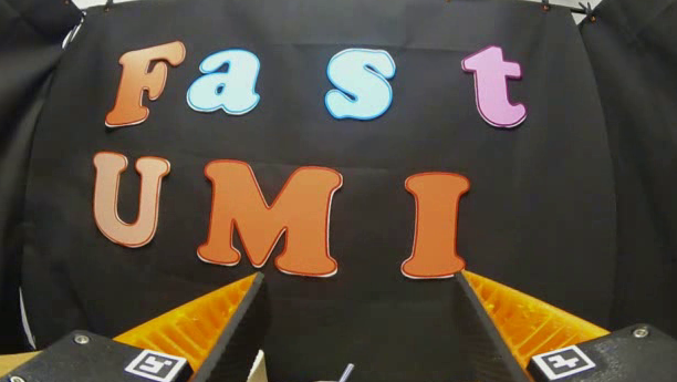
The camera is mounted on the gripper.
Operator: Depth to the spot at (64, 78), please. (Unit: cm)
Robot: Depth: 101.5 cm.
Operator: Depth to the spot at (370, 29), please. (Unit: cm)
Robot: Depth: 96.2 cm.
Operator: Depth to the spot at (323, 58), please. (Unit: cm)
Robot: Depth: 93.6 cm.
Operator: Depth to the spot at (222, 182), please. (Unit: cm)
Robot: Depth: 85.8 cm.
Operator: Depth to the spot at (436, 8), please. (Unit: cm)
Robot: Depth: 98.5 cm.
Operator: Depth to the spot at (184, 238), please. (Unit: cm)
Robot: Depth: 84.6 cm.
